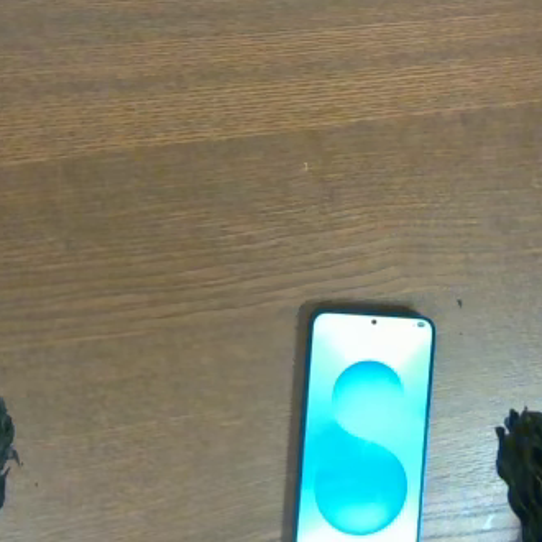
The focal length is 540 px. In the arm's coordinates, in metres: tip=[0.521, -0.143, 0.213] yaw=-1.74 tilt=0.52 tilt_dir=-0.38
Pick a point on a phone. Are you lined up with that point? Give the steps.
Phone: pixel (370, 352)
Spot straight below the gripper: (220, 322)
Gap right in the picture ≈ 0.088 m
Gap up in the picture ≈ -0.016 m
Picture right, in the arm's axes = (cos(yaw), sin(yaw)) = (cos(-1.74), sin(-1.74)) = (-0.168, -0.986)
Picture up, in the arm's axes = (-sin(yaw), cos(yaw)) = (0.986, -0.168)
Move = gap right · picture right + gap up · picture up = 0.088 · (-0.168, -0.986) + (-0.016) · (0.986, -0.168) = (-0.031, -0.084) m
Goal = tip + move = (0.521, -0.143) + (-0.031, -0.084) = (0.490, -0.227) m
Distance to move = √((-0.031)² + (-0.084)²) = 0.090 m
Lined up (within 0.02 m)? 0.090 ≥ 0.02, so no
